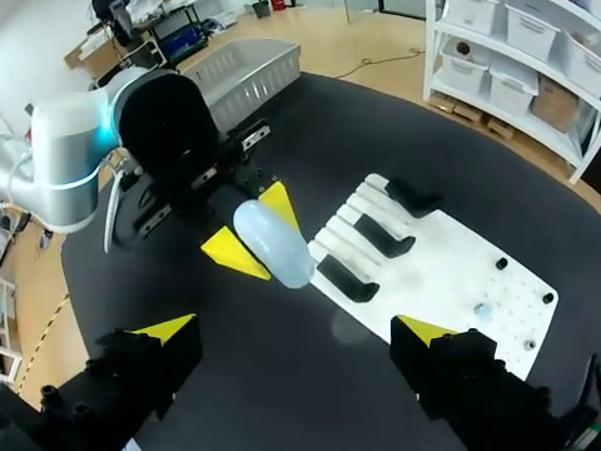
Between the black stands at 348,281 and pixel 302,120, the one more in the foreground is the black stands at 348,281.
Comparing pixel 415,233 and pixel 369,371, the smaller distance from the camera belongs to pixel 369,371.
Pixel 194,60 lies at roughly 2625 millimeters from the camera.
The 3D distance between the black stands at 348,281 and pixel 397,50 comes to 2431 millimeters.
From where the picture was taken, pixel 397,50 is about 1873 millimeters away.
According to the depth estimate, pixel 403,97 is 1531 millimeters from the camera.
